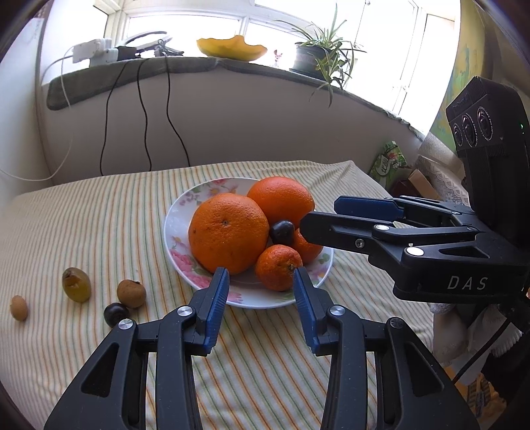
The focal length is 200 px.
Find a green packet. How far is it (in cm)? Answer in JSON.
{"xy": [389, 162], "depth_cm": 70.7}
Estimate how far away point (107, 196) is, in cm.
23.1
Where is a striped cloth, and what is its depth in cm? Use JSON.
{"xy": [99, 214], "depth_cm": 20.6}
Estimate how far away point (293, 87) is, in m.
0.451
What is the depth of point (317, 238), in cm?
11.4
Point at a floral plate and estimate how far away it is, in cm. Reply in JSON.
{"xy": [175, 228], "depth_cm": 19.1}
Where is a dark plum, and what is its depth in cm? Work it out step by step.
Pixel: (282, 231)
Opposite edges: (269, 231), (294, 234)
Apparent size = √((294 − 269)² + (234 − 231)²) = 25 px
Physical size ≈ 2.3 cm
Depth = focal length × physical size / apparent size = 200 × 2.3 / 25 = 18.4 cm
